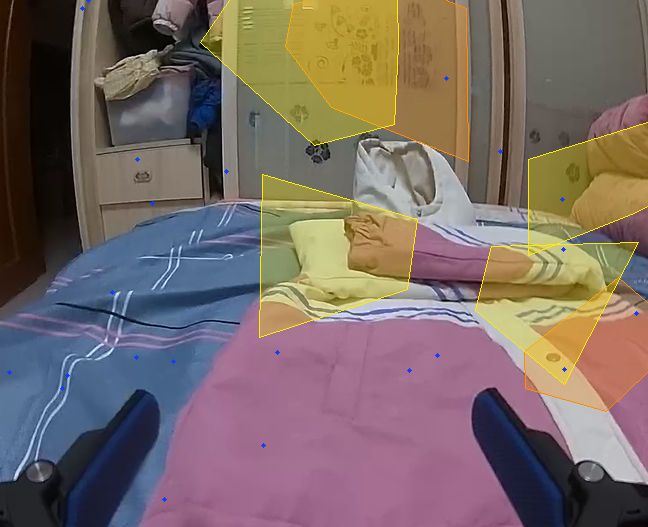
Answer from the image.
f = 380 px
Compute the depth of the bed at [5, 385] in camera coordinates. ~23.7 centimeters
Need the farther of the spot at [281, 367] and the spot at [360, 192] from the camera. the spot at [360, 192]
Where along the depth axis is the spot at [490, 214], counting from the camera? ~107.6 centimeters
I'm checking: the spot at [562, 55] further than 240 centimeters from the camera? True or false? false
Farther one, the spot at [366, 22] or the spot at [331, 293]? the spot at [366, 22]
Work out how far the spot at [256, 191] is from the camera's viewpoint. ~123.6 centimeters
